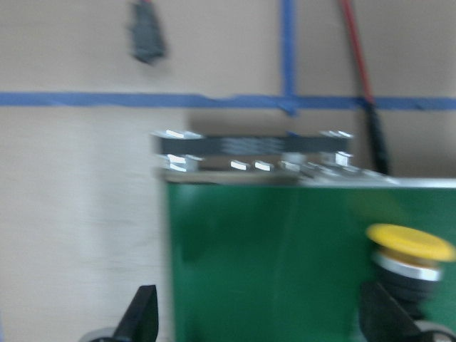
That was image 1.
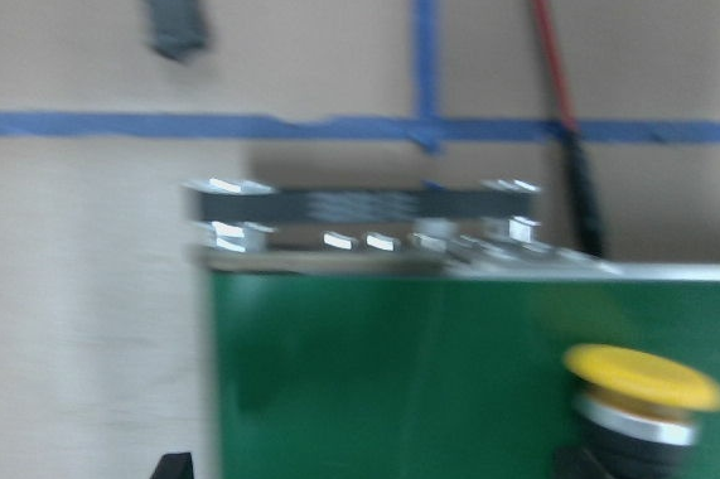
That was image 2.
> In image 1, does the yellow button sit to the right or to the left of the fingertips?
right
